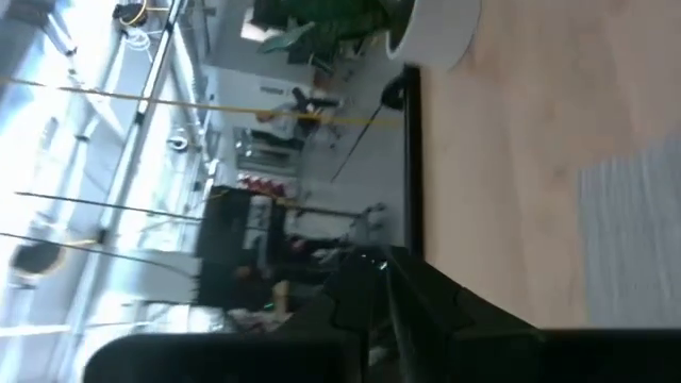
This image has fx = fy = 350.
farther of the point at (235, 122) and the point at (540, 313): the point at (235, 122)
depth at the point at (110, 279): 3.16m
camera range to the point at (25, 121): 2.76m
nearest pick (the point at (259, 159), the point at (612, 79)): the point at (612, 79)
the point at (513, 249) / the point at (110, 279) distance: 3.77m
